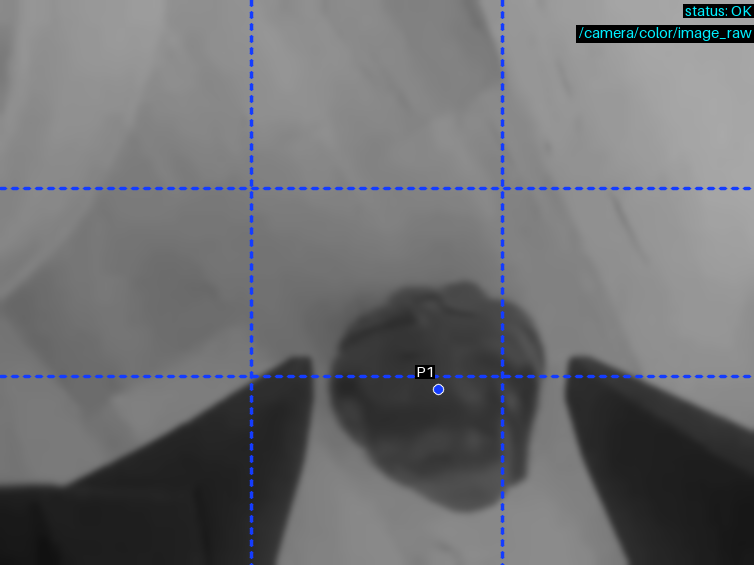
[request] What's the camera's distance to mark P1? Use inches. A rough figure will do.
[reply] 4
